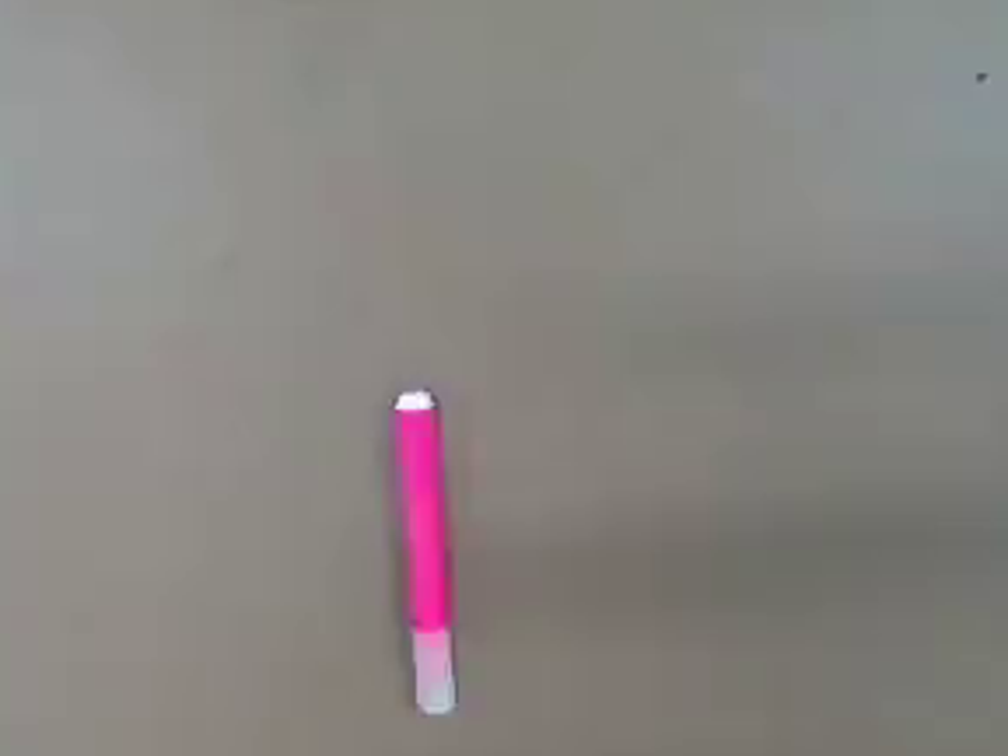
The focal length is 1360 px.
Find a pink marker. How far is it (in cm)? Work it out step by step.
Position in the image: (414, 407)
Endpoints: (416, 390), (437, 714)
Size in pixels = sqrt((437 - 416)^2 + (714 - 390)^2) = 325 px
Physical size ≈ 13.5 cm
Distance from the camera = focal length * physical size / size in pixels = 1360 * 13.5 / 325 = 56.5 cm
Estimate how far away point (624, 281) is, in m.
0.538
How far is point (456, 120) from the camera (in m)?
0.528
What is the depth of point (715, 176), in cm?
53.0
